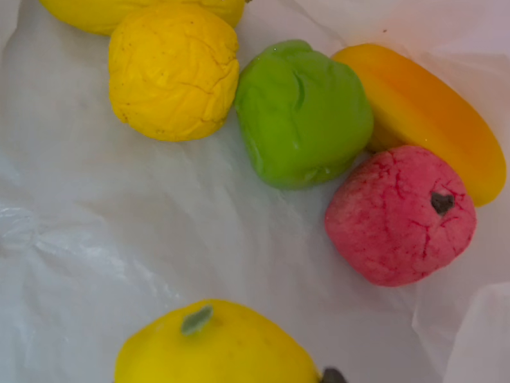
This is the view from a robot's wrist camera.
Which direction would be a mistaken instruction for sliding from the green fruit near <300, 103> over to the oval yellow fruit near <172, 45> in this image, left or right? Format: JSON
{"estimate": "right"}
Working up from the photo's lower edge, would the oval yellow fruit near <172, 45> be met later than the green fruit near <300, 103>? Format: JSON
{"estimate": "yes"}
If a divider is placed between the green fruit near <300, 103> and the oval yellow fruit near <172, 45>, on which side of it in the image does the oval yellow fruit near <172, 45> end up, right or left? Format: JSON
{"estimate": "left"}
